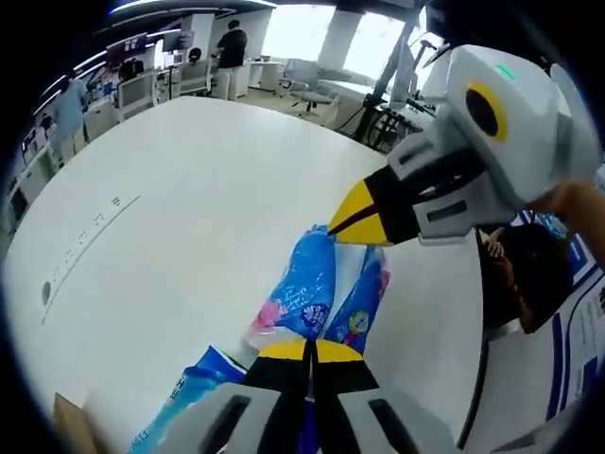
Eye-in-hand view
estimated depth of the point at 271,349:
9 cm
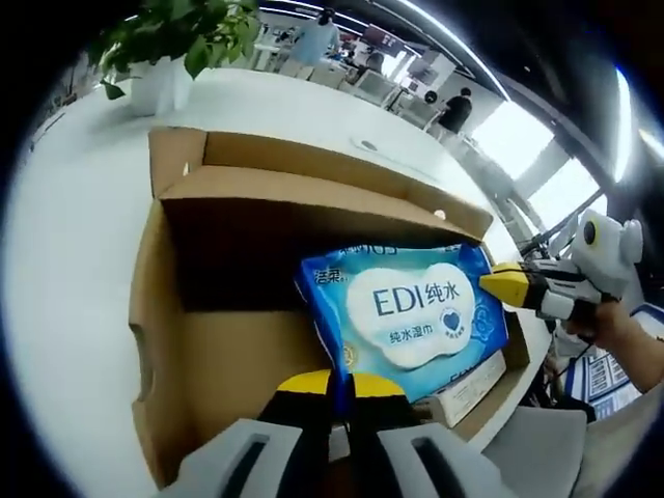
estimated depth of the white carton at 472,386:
13 cm
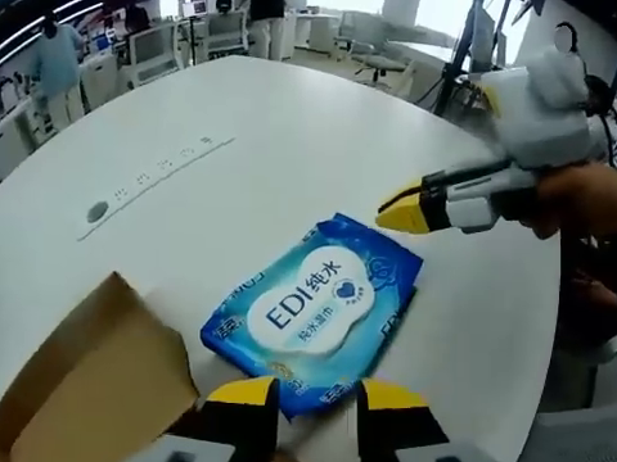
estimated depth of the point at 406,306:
24 cm
